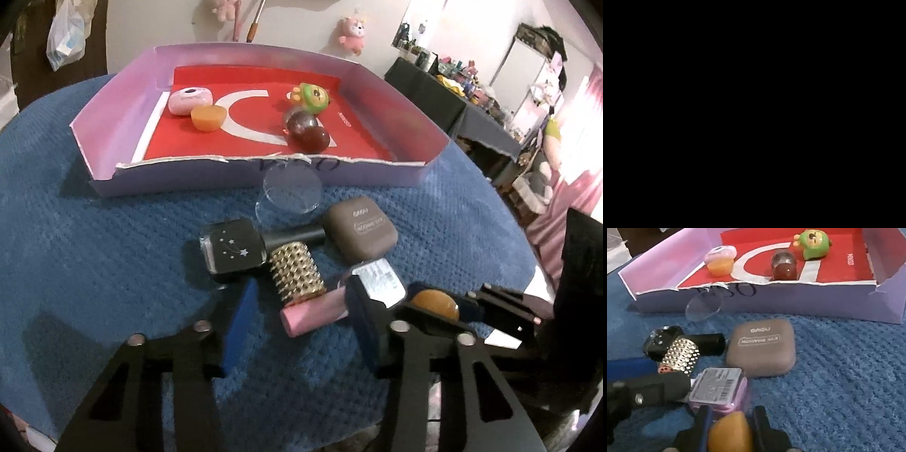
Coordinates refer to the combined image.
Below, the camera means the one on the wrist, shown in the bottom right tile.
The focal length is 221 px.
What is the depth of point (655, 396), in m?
0.118
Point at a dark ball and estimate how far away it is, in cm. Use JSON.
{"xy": [784, 269], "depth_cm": 21.1}
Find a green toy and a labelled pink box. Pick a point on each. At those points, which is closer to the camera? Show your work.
Green toy: at (813, 244), depth ≈ 23.8 cm
Labelled pink box: at (720, 391), depth ≈ 13.0 cm
Compare the depths: 13.0 < 23.8
Closer: labelled pink box
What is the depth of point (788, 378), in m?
0.144
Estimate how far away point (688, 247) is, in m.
0.356
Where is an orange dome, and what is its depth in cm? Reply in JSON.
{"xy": [732, 448], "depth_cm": 8.9}
